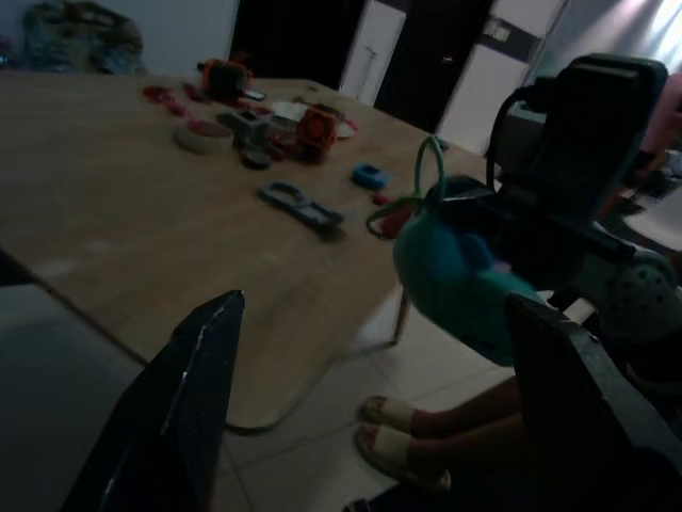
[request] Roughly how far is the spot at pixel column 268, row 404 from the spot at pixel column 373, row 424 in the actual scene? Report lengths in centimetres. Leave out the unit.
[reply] 92
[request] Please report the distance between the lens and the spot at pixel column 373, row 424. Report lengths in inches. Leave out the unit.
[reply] 44
